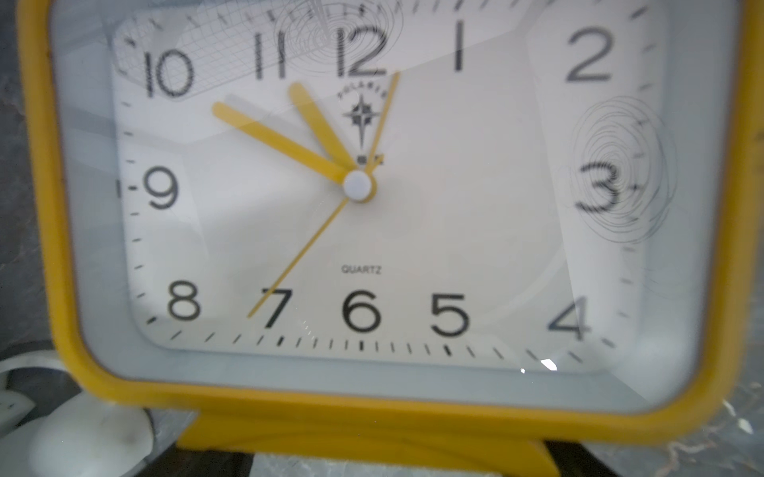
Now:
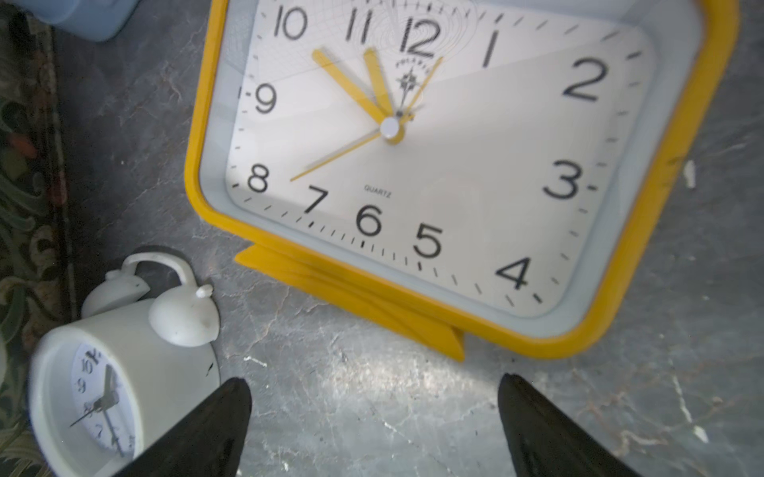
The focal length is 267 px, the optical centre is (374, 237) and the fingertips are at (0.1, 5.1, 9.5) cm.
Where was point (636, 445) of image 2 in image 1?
[685, 456]
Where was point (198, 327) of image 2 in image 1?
[118, 451]
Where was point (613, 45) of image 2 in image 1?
[611, 5]
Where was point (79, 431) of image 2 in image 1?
out of view
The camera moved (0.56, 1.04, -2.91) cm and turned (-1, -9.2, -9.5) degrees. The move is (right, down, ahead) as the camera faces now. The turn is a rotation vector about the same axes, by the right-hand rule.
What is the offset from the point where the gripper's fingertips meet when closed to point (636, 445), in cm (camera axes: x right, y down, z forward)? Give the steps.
Match in image 1: (685, 456)
Lens distortion: small
With the camera's turn undone = (685, 456) rotated by (1, 9.2, 9.5) degrees = (748, 559)
Shift in y = 559 − 445 = 114 px
Pixels from centre = 559 − 237 = 322 px
Depth = (focal length × move down − pixels from centre × move ahead) / shift = (267 × 1.04 − 322 × (-2.91)) / 114 = (277.68 − (-937.02)) / 114 = 1214.7 / 114 = 10.7 cm
Right of the camera ≈ 10.6 cm
Down from the camera ≈ 7.8 cm
Offset = (right, down, depth) − fingertips = (10.6, 7.8, 10.7) − (0.1, 5.1, 9.5) = (10.5, 2.7, 1.2) cm
Between the fingers? no
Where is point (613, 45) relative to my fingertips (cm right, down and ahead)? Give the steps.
Match in image 1: (611, 5)
Lens distortion: small
With the camera's turn undone = (611, 5) rotated by (1, 9.2, 9.5) degrees = (754, 5)
Shift in x = 754 − 613 = 141 px
Pixels from centre = 754 − 374 = 380 px
Depth = (focal length × move right − pixels from centre × move ahead) / shift = (267 × 0.56 − 380 × (-2.91)) / 141 = (149.52 − (-1105.8)) / 141 = 1255.32 / 141 = 8.9 cm
Right of the camera ≈ 8.1 cm
Down from the camera ≈ -6.0 cm
Offset = (right, down, depth) − fingertips = (8.1, -6.0, 8.9) − (0.1, 5.1, 9.5) = (8.0, -11.1, -0.6) cm
Between the fingers? no
